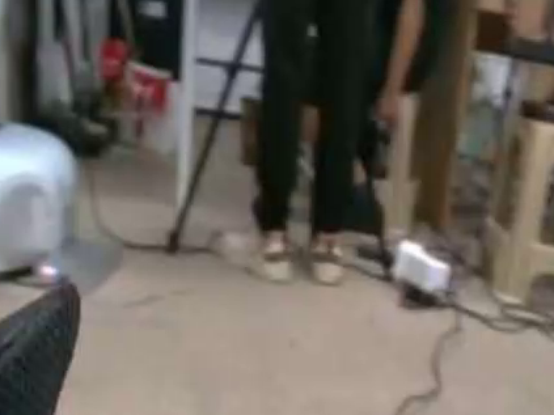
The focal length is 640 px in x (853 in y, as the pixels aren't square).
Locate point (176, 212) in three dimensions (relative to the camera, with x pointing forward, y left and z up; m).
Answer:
(2.297, 0.354, -0.020)

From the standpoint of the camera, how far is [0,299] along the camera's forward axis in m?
1.465

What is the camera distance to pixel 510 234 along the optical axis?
199.1 cm

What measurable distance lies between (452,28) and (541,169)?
70.0cm

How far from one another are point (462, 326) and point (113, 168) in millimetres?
1586

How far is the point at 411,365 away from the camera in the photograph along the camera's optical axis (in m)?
1.456

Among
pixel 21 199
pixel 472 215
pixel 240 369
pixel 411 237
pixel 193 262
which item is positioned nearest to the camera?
pixel 240 369

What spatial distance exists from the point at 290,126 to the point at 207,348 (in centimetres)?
60.9

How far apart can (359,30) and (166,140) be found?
1.519 m

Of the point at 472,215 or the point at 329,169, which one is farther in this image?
the point at 472,215

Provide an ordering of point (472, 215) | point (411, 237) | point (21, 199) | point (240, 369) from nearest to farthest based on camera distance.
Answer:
point (240, 369)
point (21, 199)
point (411, 237)
point (472, 215)

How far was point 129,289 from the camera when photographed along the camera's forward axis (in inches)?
63.57

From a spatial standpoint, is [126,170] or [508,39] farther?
[126,170]

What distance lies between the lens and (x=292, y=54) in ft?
5.851

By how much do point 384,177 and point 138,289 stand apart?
1.207m

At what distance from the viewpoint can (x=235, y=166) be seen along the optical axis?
10.144 feet

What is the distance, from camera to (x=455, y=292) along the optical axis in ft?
6.405

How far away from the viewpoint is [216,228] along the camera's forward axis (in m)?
2.165

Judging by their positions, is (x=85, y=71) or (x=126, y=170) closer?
(x=126, y=170)

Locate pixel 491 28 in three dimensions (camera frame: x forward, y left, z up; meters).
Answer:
(2.515, -0.843, 0.521)

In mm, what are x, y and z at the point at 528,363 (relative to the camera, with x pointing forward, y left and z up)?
(1566, -640, -297)

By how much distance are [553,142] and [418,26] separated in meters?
0.612

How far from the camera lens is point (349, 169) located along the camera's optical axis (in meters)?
1.887
